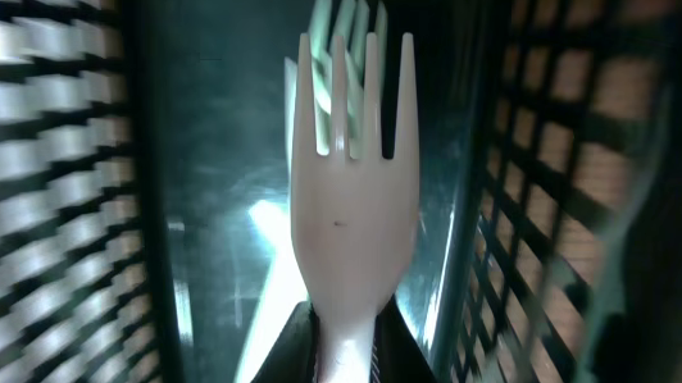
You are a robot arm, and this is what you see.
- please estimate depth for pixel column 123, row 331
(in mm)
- 132 millimeters.
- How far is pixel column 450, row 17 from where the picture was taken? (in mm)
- 113 millimeters.
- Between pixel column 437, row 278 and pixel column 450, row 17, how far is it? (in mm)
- 83 millimeters.
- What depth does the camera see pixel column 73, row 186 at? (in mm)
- 105 millimeters.
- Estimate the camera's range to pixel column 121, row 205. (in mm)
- 123 millimeters.
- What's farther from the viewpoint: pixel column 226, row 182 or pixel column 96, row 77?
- Pixel column 226, row 182.
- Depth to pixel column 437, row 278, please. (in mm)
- 143 millimeters.
